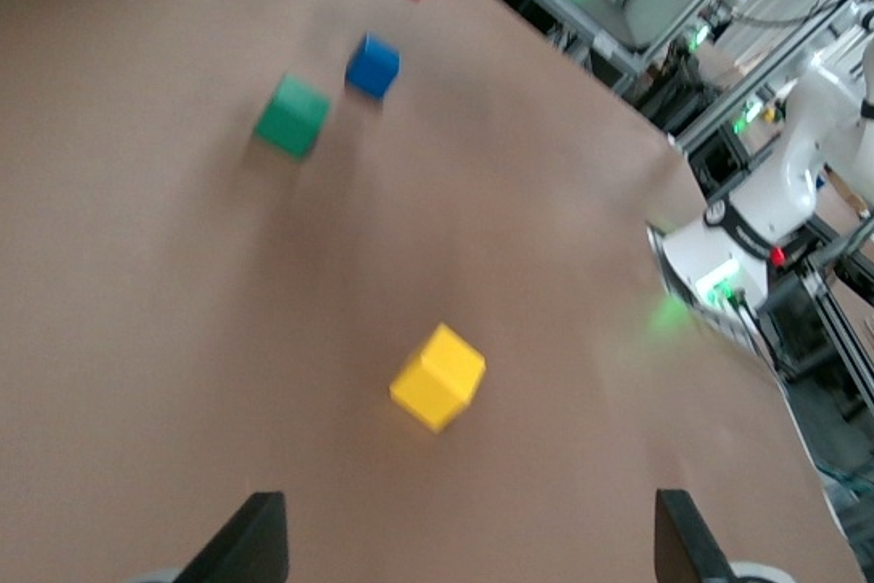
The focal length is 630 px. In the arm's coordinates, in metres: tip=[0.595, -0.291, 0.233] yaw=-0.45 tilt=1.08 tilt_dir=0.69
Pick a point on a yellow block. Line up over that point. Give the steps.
Yellow block: pixel (438, 377)
Going straight down, the gripper lands: below the picture
Gap right in the picture ≈ 0.102 m
Gap up in the picture ≈ 0.221 m
Picture right, in the arm's axes = (cos(yaw), sin(yaw)) = (cos(-0.45), sin(-0.45)) = (0.900, -0.435)
Picture up, in the arm's axes = (-sin(yaw), cos(yaw)) = (0.435, 0.900)
Move = gap right × picture right + gap up × picture up = 0.102 × (0.900, -0.435) + 0.221 × (0.435, 0.900) = (0.188, 0.155) m
Goal = tip + move = (0.595, -0.291) + (0.188, 0.155) = (0.783, -0.136) m
Length of the move = √(0.188² + 0.155²) = 0.244 m
Lined up already (within 0.02 m)? 0.244 ≥ 0.02, so no
